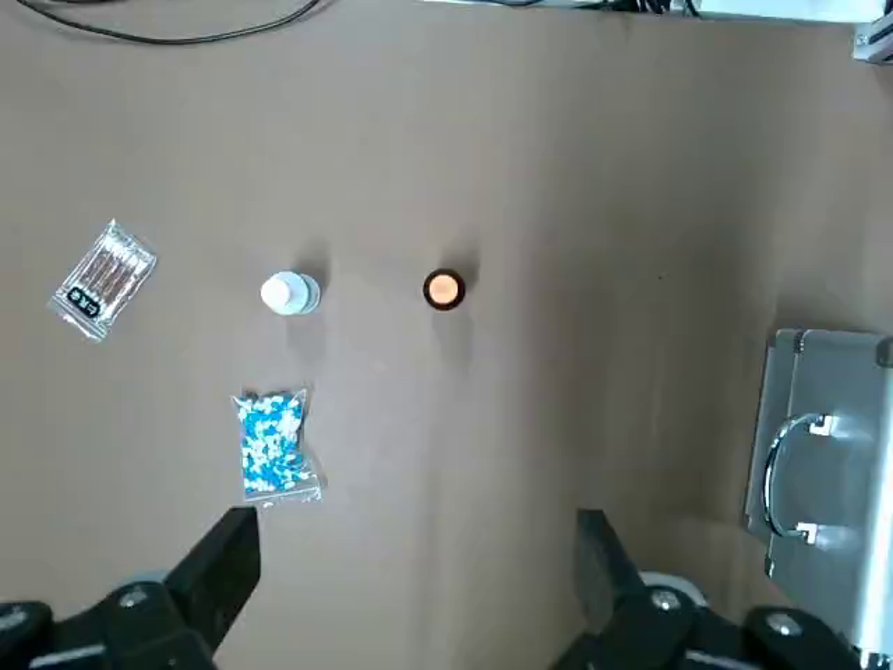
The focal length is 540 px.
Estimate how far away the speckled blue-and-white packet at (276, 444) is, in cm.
66.2
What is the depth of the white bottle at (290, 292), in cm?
56.5
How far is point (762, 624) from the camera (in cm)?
9.0
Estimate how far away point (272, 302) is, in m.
0.55
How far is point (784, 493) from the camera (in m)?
0.53
